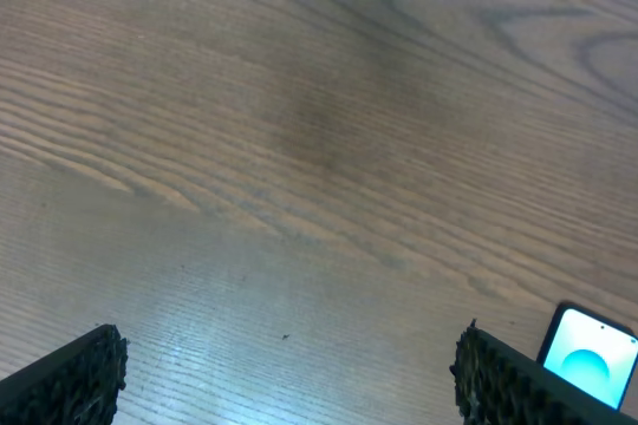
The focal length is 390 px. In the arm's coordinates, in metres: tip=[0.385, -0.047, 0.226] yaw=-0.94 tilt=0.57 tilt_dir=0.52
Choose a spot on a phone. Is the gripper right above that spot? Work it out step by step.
Phone: pixel (591, 348)
Where the gripper would land: (272, 281)
Error right in the image ≈ 0.273 m
Error up in the image ≈ -0.054 m
Image right, in the arm's axes = (cos(yaw), sin(yaw)) = (cos(-0.94), sin(-0.94)) = (0.590, -0.808)
Image up, in the arm's axes = (-sin(yaw), cos(yaw)) = (0.808, 0.590)
Move = error right * image right + error up * image up = 0.273 * (0.590, -0.808) + (-0.054) * (0.808, 0.590) = (0.117, -0.252) m
New position = tip + move = (0.385, -0.047) + (0.117, -0.252) = (0.502, -0.299) m
Distance to move = sqrt(0.117^2 + (-0.252)^2) = 0.278 m
Lined up (within 0.02 m)? 0.278 >= 0.02, so no
